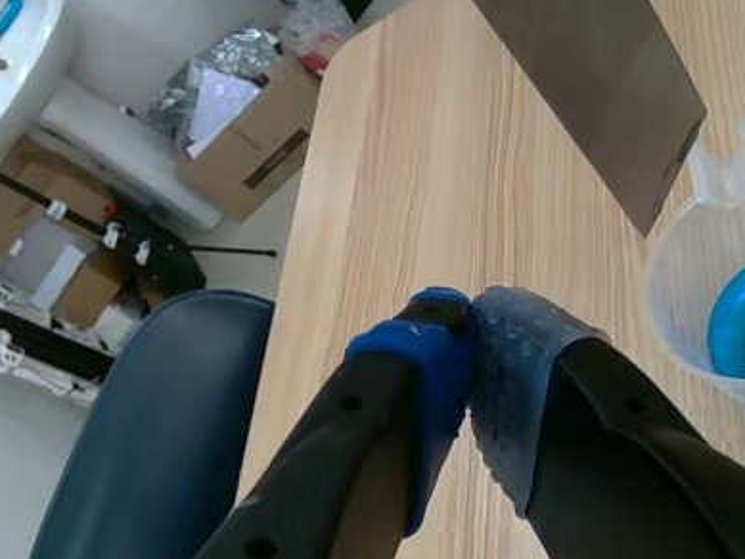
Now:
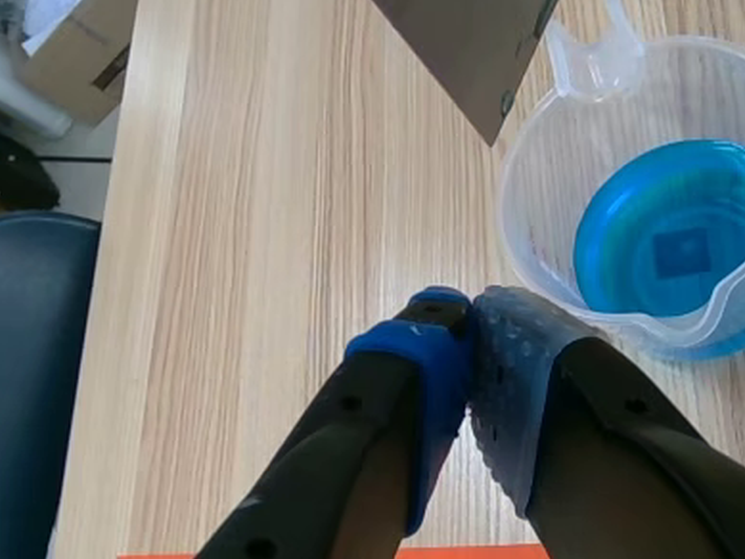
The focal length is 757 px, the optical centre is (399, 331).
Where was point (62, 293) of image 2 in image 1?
[237, 361]
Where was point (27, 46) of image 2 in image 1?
[191, 150]
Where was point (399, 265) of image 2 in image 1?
hidden
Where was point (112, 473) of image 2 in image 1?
hidden
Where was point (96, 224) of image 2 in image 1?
[270, 304]
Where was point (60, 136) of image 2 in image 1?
[210, 229]
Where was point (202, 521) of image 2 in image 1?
out of view
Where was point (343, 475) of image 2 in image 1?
on the gripper
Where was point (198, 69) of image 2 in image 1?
[366, 174]
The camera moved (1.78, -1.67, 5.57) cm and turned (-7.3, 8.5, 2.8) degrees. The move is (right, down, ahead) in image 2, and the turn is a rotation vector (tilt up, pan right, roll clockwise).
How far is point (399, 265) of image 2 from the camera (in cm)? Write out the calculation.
Match in image 1: hidden, so can't triangulate
Depth: about 37.8 cm
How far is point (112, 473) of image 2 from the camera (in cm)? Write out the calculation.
Match in image 1: hidden, so can't triangulate
Depth: about 45.4 cm
